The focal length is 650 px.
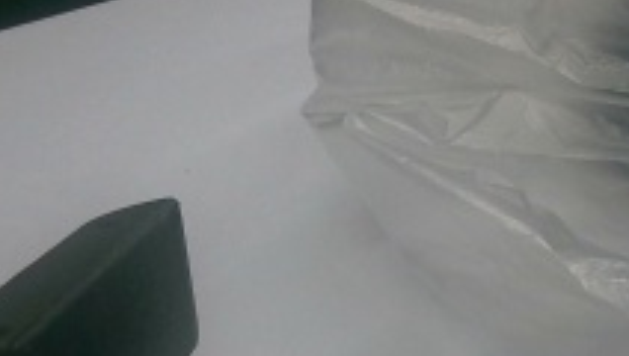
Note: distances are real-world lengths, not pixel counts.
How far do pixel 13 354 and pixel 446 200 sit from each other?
0.091 meters

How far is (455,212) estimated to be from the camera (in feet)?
0.448

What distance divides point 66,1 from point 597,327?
6.150ft

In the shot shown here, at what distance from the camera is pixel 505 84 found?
143 millimetres

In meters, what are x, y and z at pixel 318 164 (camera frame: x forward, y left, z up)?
(0.249, -0.003, 0.005)

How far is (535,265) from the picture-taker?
11.8 centimetres

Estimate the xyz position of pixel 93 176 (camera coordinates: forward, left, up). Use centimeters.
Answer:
(27.2, 8.4, 0.0)

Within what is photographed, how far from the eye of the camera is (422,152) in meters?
0.142

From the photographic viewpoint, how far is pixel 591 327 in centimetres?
10.9

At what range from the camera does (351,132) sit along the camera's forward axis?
6.10 inches

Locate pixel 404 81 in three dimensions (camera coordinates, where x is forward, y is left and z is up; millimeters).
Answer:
(158, -22, 23)

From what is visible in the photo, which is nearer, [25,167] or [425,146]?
[425,146]

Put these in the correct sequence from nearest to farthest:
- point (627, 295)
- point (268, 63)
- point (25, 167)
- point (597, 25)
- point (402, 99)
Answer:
point (627, 295) → point (597, 25) → point (402, 99) → point (25, 167) → point (268, 63)

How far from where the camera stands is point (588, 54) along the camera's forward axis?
129mm

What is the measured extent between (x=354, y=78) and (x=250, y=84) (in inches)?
6.12

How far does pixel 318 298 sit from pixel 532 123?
8.4 cm

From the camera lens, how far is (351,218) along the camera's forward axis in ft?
0.719

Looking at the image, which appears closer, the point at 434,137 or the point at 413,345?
the point at 434,137

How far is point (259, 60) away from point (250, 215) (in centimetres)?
12.6

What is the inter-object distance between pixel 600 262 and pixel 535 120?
0.134 ft

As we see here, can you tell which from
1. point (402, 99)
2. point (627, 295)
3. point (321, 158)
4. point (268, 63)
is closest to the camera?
point (627, 295)

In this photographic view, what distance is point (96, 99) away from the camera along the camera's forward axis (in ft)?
1.087
